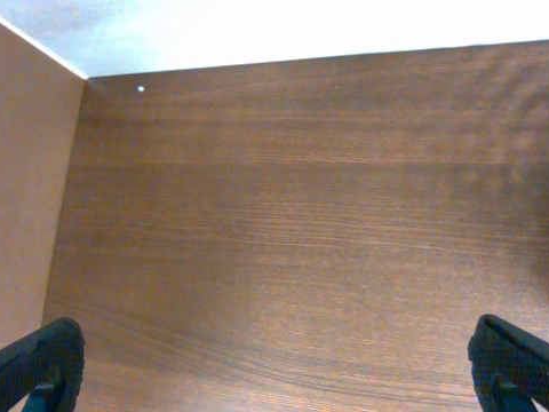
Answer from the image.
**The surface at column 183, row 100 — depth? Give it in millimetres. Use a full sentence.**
The camera is separated from the surface at column 183, row 100 by 558 millimeters.

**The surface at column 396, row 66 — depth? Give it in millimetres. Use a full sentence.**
The camera is separated from the surface at column 396, row 66 by 469 millimeters.

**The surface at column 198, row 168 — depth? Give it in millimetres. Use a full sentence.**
The camera is separated from the surface at column 198, row 168 by 526 millimeters.

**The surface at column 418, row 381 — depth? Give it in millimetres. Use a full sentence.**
The camera is separated from the surface at column 418, row 381 by 391 millimeters.

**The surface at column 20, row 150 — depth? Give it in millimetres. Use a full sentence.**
The camera is separated from the surface at column 20, row 150 by 528 millimeters.

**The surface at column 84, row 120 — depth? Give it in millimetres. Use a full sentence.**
The camera is separated from the surface at column 84, row 120 by 608 millimeters.

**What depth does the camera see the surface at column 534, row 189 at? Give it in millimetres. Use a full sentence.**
The estimated depth of the surface at column 534, row 189 from the camera is 394 millimeters.

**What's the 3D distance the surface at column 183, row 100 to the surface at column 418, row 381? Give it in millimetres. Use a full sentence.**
A straight line from the surface at column 183, row 100 to the surface at column 418, row 381 would be 481 millimeters long.

